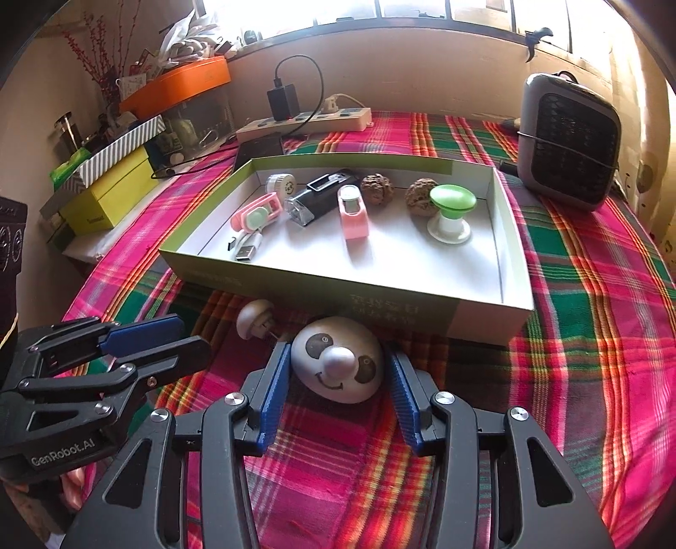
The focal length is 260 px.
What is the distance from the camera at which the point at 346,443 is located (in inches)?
4.06

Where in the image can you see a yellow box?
(110, 194)

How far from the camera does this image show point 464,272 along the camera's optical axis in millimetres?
154

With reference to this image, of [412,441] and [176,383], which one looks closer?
[412,441]

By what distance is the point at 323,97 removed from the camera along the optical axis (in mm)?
470

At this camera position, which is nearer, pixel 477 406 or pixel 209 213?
pixel 477 406

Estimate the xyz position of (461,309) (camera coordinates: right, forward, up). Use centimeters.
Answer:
(5.6, 10.6, -1.2)

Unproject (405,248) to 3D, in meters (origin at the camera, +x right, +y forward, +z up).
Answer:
(0.048, 0.174, 0.024)

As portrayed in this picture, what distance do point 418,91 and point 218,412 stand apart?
1.922 ft

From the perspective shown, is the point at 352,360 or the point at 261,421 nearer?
the point at 261,421

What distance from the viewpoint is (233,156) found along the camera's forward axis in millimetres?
380

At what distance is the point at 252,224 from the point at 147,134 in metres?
0.390

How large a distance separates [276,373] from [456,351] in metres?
0.090

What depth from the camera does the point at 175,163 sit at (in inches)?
17.90

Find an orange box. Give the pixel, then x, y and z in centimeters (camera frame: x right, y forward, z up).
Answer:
(177, 86), at (-31.1, 32.7, 38.6)

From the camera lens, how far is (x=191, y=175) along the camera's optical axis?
1.212 feet

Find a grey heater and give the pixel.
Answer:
(568, 139)

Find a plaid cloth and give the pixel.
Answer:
[591,321]

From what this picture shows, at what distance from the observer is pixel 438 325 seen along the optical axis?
121 mm

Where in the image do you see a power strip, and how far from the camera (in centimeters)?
[339,123], 35.8 centimeters

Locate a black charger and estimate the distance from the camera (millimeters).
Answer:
(283, 101), 371 millimeters

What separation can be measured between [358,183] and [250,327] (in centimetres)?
15.7

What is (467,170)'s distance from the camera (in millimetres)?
186
